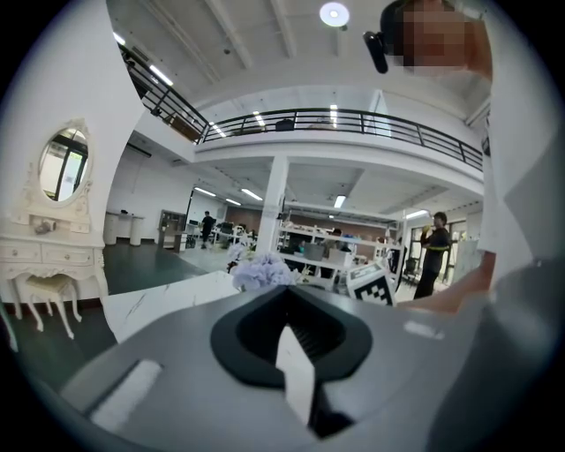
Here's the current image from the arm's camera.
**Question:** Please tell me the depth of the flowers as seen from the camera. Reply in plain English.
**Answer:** Seen from the camera, the flowers lies at a depth of 21 centimetres.

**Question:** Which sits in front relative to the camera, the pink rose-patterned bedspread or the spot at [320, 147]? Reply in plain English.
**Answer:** I'd need a view that shows the pink rose-patterned bedspread, and this one doesn't.

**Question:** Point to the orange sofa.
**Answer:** I'd need a view that shows the orange sofa, and this one doesn't.

